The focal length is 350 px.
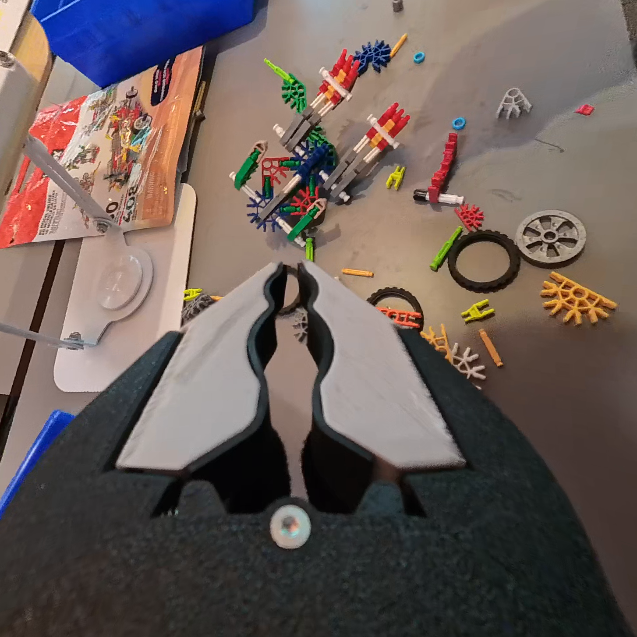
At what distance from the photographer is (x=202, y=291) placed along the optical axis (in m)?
0.335

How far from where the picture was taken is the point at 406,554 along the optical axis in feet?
0.167

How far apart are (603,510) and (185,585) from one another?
0.242m

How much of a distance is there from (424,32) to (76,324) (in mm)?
462

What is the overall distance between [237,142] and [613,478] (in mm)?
408

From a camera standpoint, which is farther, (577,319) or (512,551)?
(577,319)

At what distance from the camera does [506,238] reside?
0.249 metres

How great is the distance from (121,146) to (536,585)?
1.779 ft

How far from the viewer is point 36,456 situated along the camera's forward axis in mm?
222

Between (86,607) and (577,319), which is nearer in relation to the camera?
(86,607)

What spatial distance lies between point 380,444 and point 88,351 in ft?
1.279

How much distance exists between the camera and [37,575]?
0.161 feet

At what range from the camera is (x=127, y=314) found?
349 mm

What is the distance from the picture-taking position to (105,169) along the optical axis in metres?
0.431

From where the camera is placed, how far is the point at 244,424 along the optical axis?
0.071 metres

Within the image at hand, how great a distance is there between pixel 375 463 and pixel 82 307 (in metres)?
0.421

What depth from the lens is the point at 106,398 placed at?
74mm

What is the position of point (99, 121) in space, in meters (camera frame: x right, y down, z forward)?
(-0.309, -0.278, 0.460)

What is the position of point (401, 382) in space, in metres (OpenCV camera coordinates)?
(0.018, 0.014, 0.082)

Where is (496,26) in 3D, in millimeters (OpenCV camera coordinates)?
(150, -251, 299)
